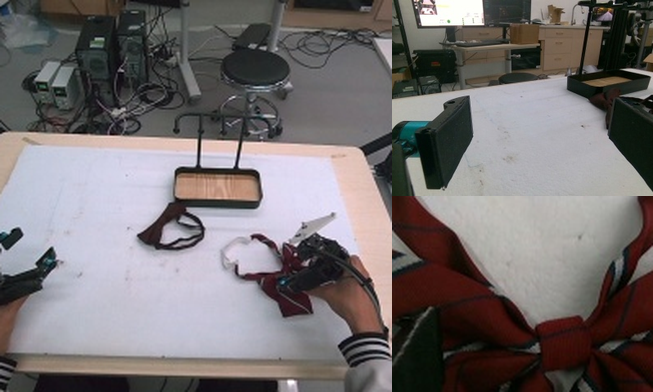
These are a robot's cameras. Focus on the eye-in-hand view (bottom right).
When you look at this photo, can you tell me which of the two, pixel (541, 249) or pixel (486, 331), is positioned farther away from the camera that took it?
pixel (541, 249)
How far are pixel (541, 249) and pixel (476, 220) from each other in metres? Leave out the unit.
0.027
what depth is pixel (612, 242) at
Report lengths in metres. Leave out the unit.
0.140
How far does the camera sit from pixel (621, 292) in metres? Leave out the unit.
0.120
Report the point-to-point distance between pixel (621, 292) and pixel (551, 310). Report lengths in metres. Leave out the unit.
0.026
